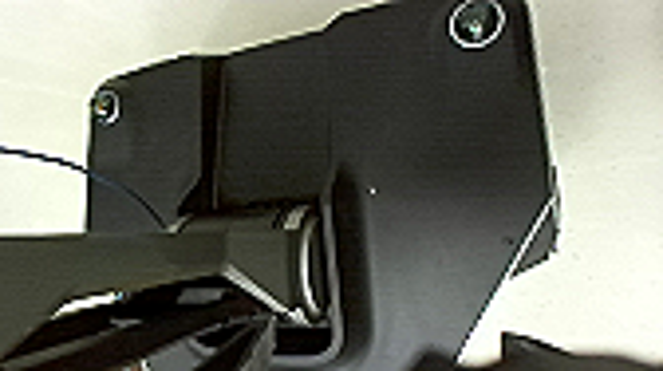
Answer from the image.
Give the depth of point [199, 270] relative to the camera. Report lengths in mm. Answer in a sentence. Seen from the camera, point [199, 270] lies at a depth of 259 millimeters.
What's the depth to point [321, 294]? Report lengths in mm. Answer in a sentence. The distance from the camera to point [321, 294] is 365 millimeters.
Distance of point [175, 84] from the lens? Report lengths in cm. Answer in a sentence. Point [175, 84] appears at a camera distance of 52.2 centimeters.
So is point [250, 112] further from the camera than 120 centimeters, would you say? Nope
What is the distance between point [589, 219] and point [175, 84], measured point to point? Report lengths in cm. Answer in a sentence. The distance separating point [589, 219] and point [175, 84] is roughly 67.9 centimeters.
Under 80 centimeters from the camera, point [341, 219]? Yep
